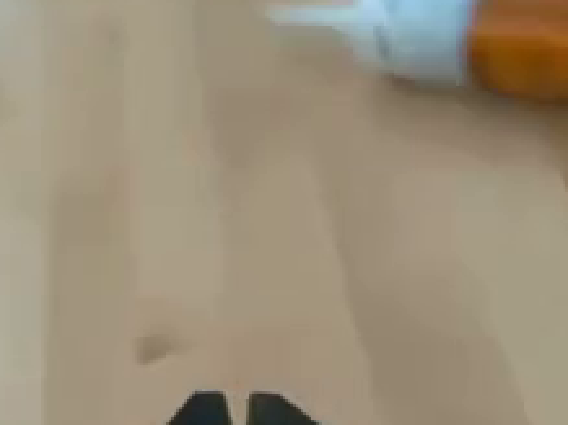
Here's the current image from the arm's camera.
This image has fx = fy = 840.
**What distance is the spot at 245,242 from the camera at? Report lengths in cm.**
38.0cm

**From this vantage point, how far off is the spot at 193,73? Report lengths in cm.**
47.8cm

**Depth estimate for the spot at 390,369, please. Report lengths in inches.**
12.3in

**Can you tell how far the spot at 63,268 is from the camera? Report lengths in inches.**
16.3in

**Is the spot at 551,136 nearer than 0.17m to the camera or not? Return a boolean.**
False

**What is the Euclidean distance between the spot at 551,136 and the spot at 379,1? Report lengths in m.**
0.093m

